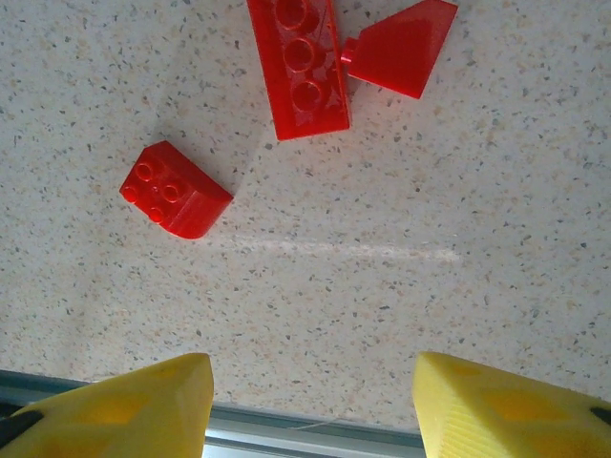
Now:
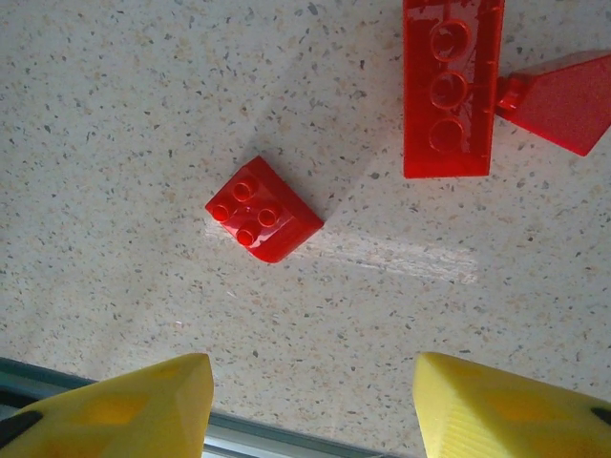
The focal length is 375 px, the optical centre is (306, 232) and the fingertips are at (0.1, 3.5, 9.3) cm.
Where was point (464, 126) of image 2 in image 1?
[319, 86]
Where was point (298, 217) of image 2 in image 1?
[203, 191]
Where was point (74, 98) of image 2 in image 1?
out of view
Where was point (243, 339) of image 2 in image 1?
[185, 319]
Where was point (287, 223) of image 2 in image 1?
[193, 198]
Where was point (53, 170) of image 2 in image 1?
out of view
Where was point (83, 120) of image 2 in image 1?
[8, 125]
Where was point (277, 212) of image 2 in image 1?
[180, 188]
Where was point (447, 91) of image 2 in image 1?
[297, 56]
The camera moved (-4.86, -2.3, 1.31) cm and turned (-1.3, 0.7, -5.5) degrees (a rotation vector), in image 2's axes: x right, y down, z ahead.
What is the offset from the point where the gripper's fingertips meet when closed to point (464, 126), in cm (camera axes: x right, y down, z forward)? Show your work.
Same point in image 1: (319, 86)
Lens distortion: small
Without the rotation = (319, 86) rotated by (1.3, -0.7, 5.5) degrees = (329, 78)
Parallax in x = 329 - 464 = -135 px
Pixels from centre = 329 - 306 = 23 px
Depth = (focal length × move right - pixels from centre × move ahead) / parallax = (375 × (-4.86) - 23 × 1.31) / (-135) = (-1822.5 - 30.13) / (-135) = -1852.63 / (-135) = 13.7 cm
Right of the camera = (x - centre x) × depth / focal length = (464 - 306) × 13.7 / 375 = 5.8 cm
Down from the camera = (y - centre y) × depth / focal length = (126 - 232) × 13.7 / 375 = -3.9 cm
From the fingertips = (right, down, depth) - fingertips = (5.8, -3.9, 13.7) - (0.1, 3.5, 9.3) = (5.7, -7.4, 4.4) cm
Is that point where the fingertips would close? no
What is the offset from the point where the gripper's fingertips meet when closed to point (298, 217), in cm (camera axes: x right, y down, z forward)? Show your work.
Same point in image 1: (203, 191)
Lens distortion: small
Without the rotation = (203, 191) rotated by (1.3, -0.7, 5.5) degrees = (203, 172)
Parallax in x = 203 - 298 = -95 px
Pixels from centre = 203 - 306 = -103 px
Depth = (focal length × move right - pixels from centre × move ahead) / parallax = (375 × (-4.86) - (-103) × 1.31) / (-95) = (-1822.5 - (-134.93)) / (-95) = -1687.57 / (-95) = 17.8 cm
Right of the camera = (x - centre x) × depth / focal length = (298 - 306) × 17.8 / 375 = -0.4 cm
Down from the camera = (y - centre y) × depth / focal length = (217 - 232) × 17.8 / 375 = -0.7 cm
From the fingertips = (right, down, depth) - fingertips = (-0.4, -0.7, 17.8) - (0.1, 3.5, 9.3) = (-0.5, -4.2, 8.5) cm
Is that point where the fingertips would close? no
